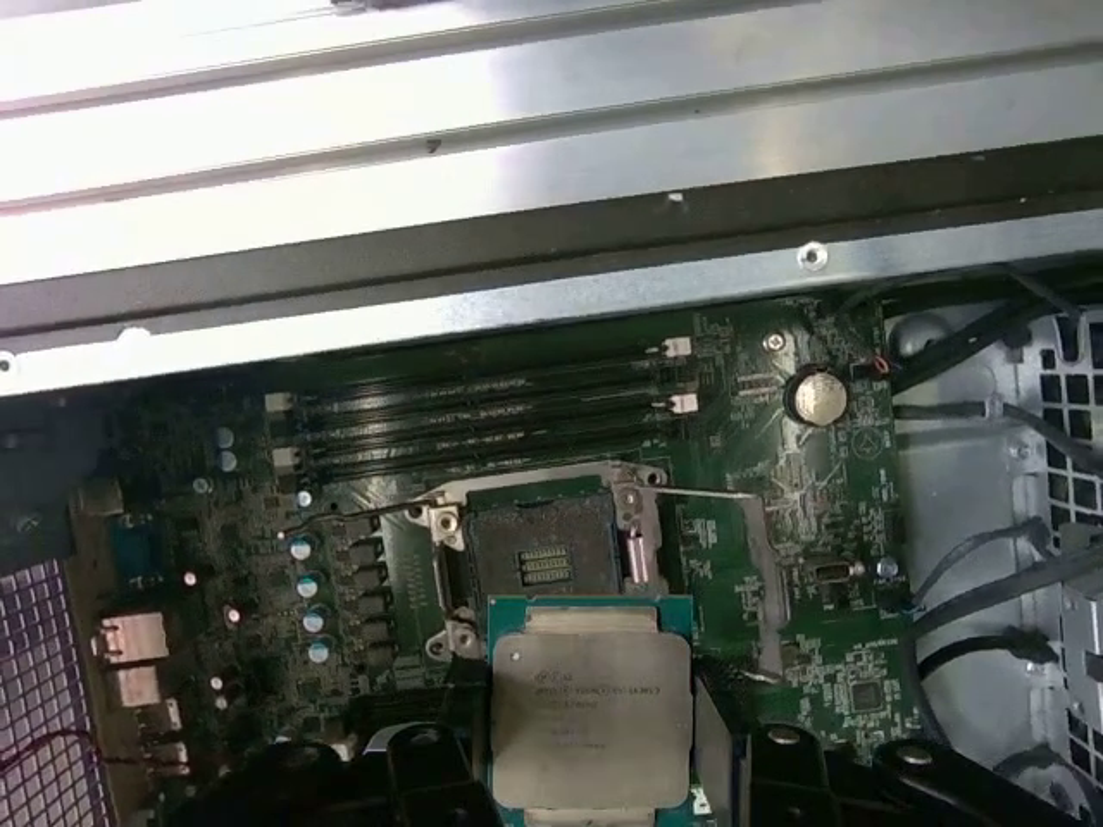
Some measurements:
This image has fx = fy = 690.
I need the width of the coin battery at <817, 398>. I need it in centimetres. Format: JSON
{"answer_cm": 2.4}

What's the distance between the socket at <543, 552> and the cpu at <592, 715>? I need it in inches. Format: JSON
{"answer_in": 4.9}

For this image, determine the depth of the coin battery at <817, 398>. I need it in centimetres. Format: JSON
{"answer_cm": 26.3}

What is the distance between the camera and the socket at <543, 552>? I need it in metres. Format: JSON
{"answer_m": 0.271}

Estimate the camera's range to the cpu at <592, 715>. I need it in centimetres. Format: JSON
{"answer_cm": 14.8}

